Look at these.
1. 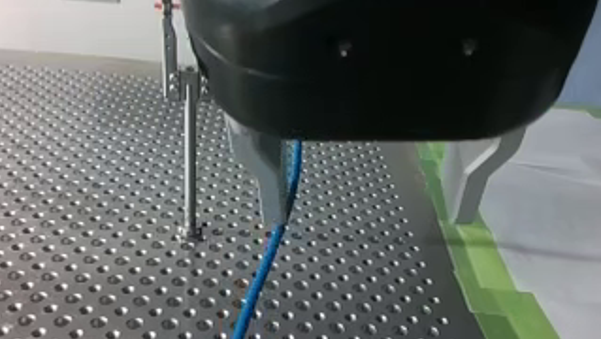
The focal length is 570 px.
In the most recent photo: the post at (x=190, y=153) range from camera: 39.6 cm
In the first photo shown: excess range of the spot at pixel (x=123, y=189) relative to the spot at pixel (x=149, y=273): 9.8 cm
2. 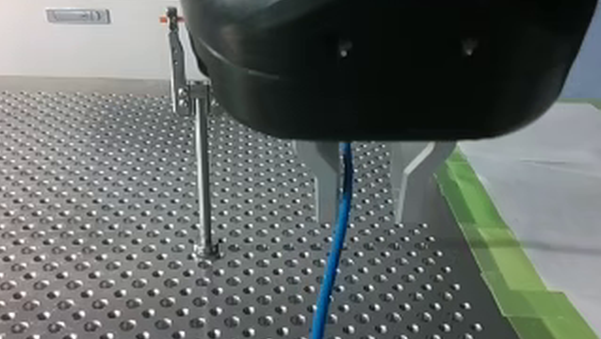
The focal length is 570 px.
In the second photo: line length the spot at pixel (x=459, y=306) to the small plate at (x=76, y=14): 102.4 cm
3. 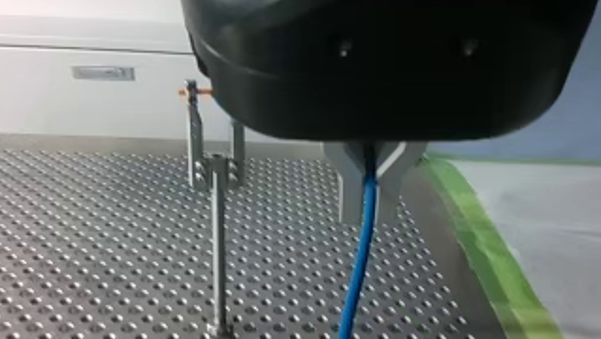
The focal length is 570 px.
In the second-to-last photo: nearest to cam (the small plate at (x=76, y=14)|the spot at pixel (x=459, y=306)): the spot at pixel (x=459, y=306)
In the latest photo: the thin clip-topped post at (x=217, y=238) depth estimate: 36.0 cm
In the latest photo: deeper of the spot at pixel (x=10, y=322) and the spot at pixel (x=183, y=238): the spot at pixel (x=183, y=238)
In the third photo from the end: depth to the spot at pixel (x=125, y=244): 41.0 cm
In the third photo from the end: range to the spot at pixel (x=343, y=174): 53.7 cm
